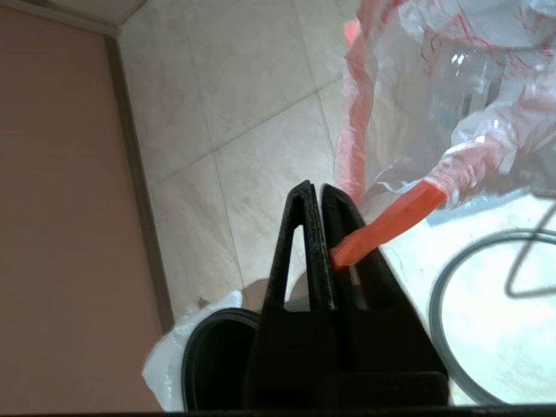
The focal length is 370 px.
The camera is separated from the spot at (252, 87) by 79 centimetres.
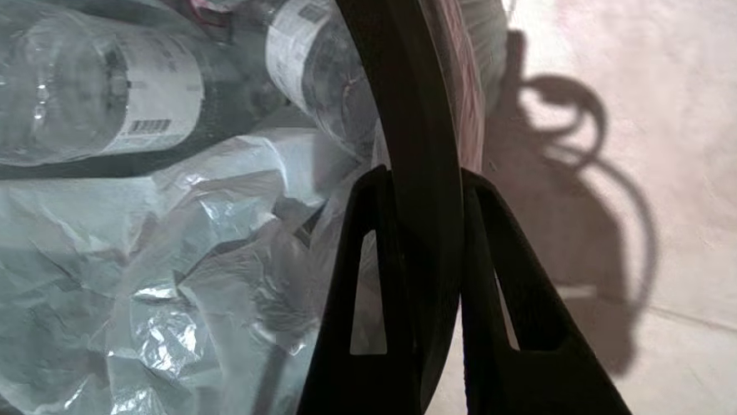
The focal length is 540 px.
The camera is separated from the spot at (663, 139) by 39 centimetres.
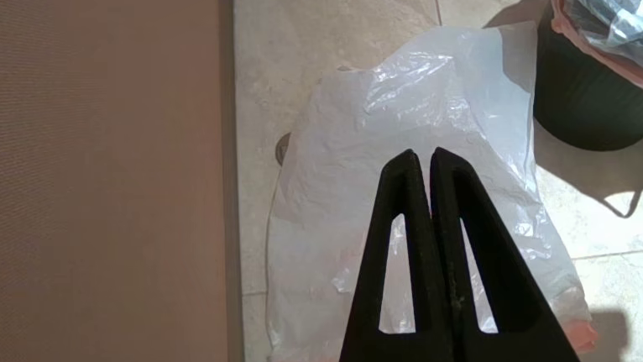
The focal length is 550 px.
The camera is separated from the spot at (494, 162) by 49 centimetres.
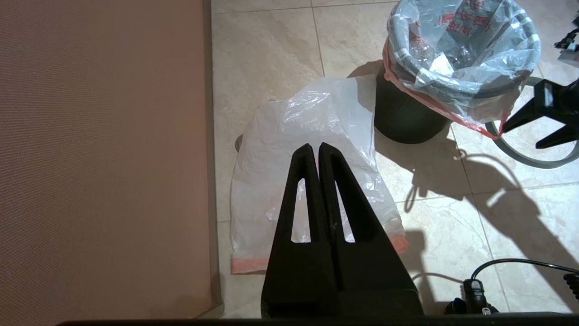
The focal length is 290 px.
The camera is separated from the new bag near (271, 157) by 56 centimetres.
